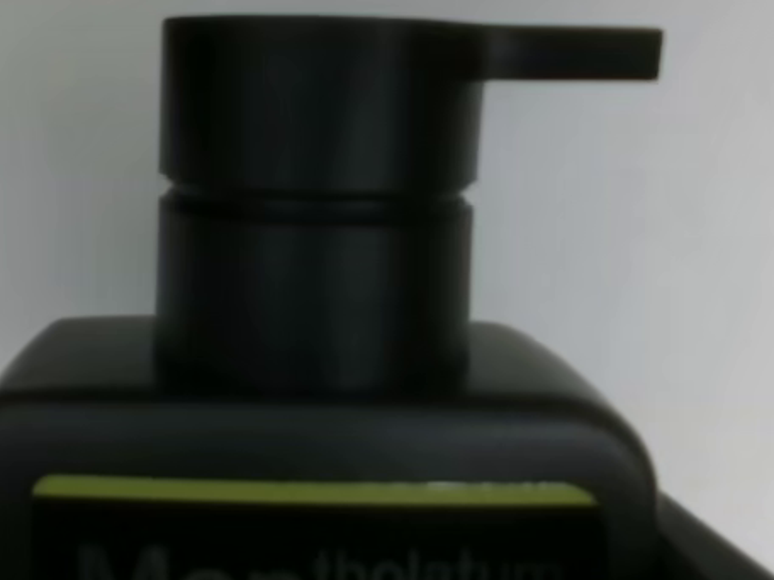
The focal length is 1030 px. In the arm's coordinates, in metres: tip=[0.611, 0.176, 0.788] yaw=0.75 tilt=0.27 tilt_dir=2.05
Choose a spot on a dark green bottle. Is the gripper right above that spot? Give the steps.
Dark green bottle: pixel (304, 467)
Spot straight below the gripper: (301, 517)
Gap right in the picture ≈ -0.003 m
Gap up in the picture ≈ 0.017 m
Picture right, in the arm's axes = (cos(yaw), sin(yaw)) = (cos(0.75), sin(0.75)) = (0.732, 0.682)
Picture up, in the arm's axes = (-sin(yaw), cos(yaw)) = (-0.682, 0.732)
Move = gap right · picture right + gap up · picture up = -0.003 · (0.732, 0.682) + 0.017 · (-0.682, 0.732) = (-0.014, 0.010) m
New position = tip + move = (0.611, 0.176) + (-0.014, 0.010) = (0.597, 0.186) m
Distance to move = √((-0.014)² + 0.010²) = 0.017 m
Lined up (within 0.02 m)? 0.017 < 0.02, so yes
